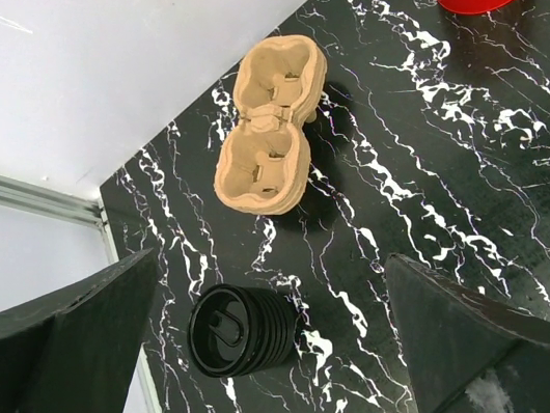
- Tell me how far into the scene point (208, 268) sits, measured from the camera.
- 53.7 centimetres.
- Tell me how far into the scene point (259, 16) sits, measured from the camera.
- 56.4 centimetres.
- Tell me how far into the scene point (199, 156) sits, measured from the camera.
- 59.7 centimetres.
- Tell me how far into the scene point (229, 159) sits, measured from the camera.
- 47.7 centimetres.
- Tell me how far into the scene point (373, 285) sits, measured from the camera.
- 42.5 centimetres.
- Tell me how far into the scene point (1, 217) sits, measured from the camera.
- 57.0 centimetres.
